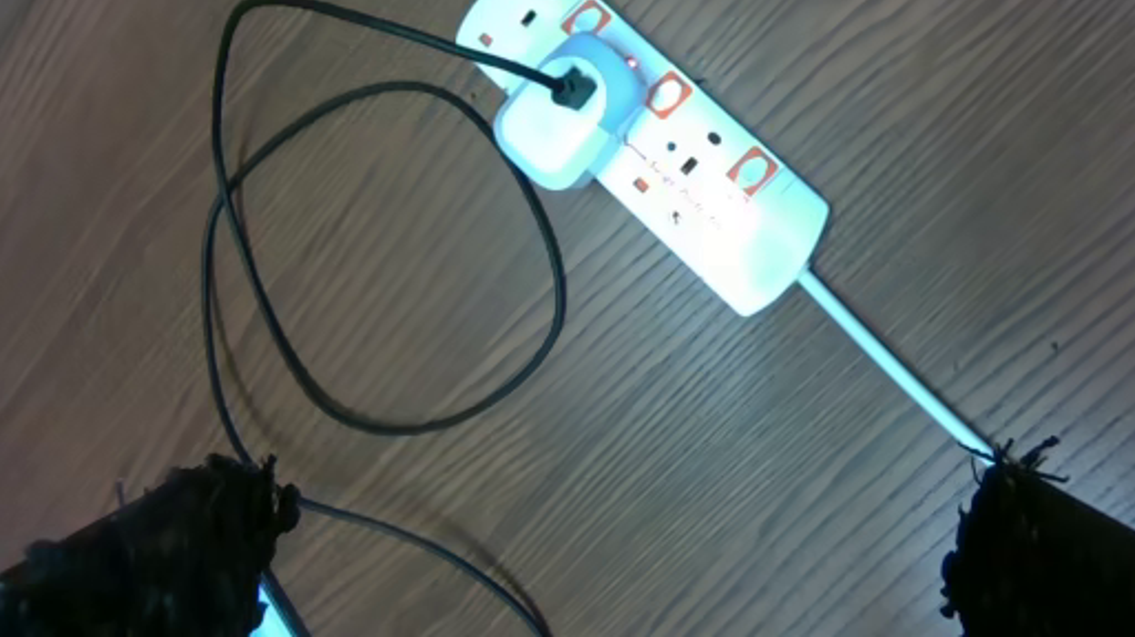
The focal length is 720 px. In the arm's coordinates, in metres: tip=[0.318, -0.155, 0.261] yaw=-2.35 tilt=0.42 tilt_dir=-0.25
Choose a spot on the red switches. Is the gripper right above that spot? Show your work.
Red switches: at (667, 102)
Spot straight below the gripper: (746, 278)
Gap right in the picture ≈ -0.039 m
Gap up in the picture ≈ 0.082 m
Picture right, in the arm's axes = (cos(yaw), sin(yaw)) = (cos(-2.35), sin(-2.35)) = (-0.703, -0.711)
Picture up, in the arm's axes = (-sin(yaw), cos(yaw)) = (0.711, -0.703)
Move = gap right × picture right + gap up × picture up = -0.039 × (-0.703, -0.711) + 0.082 × (0.711, -0.703) = (0.086, -0.030) m
New position = tip + move = (0.318, -0.155) + (0.086, -0.030) = (0.404, -0.185) m
Length of the move = √(0.086² + (-0.030)²) = 0.091 m
Lined up (within 0.02 m)? 0.091 ≥ 0.02, so no
